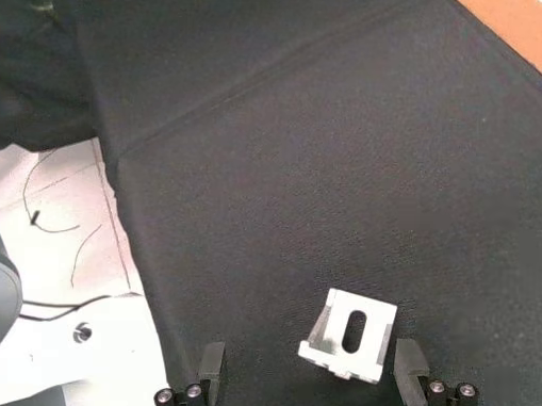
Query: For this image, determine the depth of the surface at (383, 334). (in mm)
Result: 196 millimeters
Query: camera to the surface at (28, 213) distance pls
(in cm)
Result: 124.7 centimeters
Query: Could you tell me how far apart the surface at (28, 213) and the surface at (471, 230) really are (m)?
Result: 1.316 meters
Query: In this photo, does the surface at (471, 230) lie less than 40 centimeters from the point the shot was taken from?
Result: yes
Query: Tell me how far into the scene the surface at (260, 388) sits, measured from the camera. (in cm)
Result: 21.4 centimeters
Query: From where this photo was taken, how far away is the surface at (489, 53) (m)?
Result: 0.269 meters
